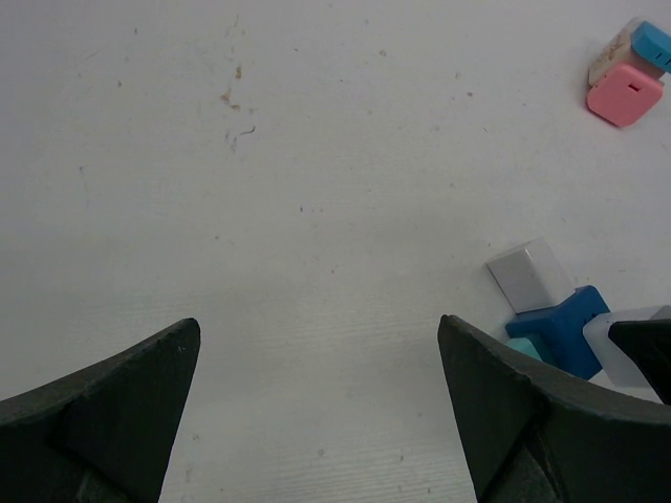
Q1. Find the depth of the surface at (x=413, y=449).
A1. roughly 32 cm

Q2. Looking at this photo, is the surface at (x=333, y=431) or the surface at (x=351, y=226) farther from where the picture was taken?
A2. the surface at (x=351, y=226)

Q3. i need the depth for the surface at (x=266, y=306)
A3. roughly 33 cm

Q4. which of the surface at (x=115, y=267) and the surface at (x=279, y=201) does the camera see from farther away
A4. the surface at (x=279, y=201)

